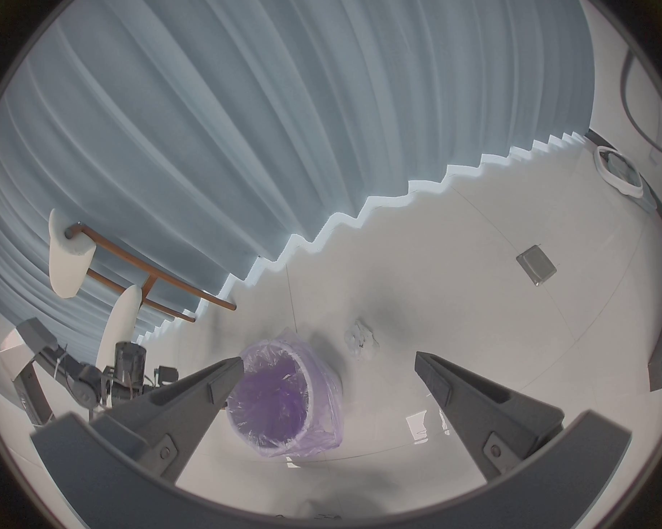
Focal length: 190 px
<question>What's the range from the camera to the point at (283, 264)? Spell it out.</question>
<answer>eighty-two centimetres</answer>
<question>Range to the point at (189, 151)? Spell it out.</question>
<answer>forty centimetres</answer>
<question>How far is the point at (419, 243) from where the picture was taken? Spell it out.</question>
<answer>sixty-two centimetres</answer>
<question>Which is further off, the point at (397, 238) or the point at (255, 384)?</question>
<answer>the point at (397, 238)</answer>
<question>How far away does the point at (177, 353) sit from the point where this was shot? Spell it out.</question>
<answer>eighty centimetres</answer>
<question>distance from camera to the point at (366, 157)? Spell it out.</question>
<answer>sixty-two centimetres</answer>
